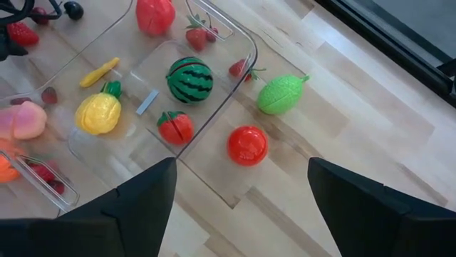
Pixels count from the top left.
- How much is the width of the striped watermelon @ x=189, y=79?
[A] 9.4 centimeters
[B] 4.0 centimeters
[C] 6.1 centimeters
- [C] 6.1 centimeters
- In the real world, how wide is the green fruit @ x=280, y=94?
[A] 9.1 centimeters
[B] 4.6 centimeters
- [B] 4.6 centimeters
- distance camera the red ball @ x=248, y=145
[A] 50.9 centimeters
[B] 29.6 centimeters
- [B] 29.6 centimeters
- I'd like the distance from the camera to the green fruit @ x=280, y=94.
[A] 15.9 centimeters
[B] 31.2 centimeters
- [B] 31.2 centimeters
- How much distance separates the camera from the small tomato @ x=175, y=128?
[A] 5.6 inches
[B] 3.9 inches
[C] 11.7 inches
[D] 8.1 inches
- [C] 11.7 inches
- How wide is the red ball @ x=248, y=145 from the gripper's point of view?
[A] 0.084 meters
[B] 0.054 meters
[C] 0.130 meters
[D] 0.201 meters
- [B] 0.054 meters
